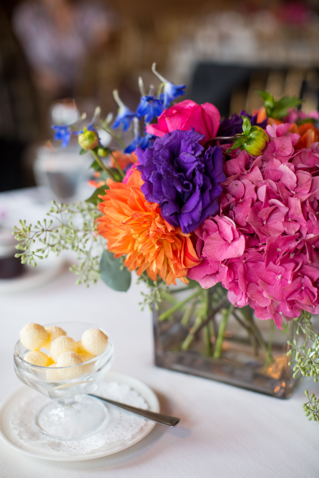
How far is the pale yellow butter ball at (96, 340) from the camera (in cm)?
38.8
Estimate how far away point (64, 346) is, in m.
0.380
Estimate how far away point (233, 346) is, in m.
0.480
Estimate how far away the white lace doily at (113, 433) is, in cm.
39.9
